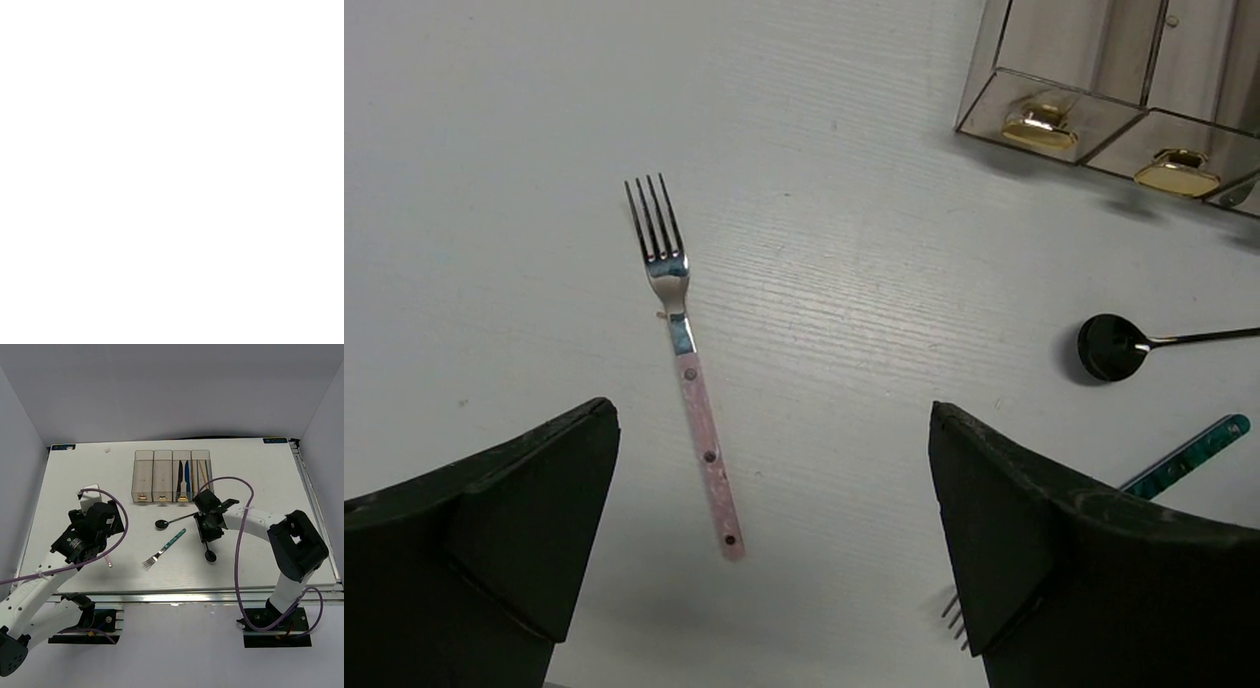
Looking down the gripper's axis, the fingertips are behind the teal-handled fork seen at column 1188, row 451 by 0.075 meters.
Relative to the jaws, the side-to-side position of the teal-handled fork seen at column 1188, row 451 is 0.231 meters right.
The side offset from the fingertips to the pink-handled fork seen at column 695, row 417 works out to 0.048 meters left.
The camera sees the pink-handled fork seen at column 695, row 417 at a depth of 0.308 meters.
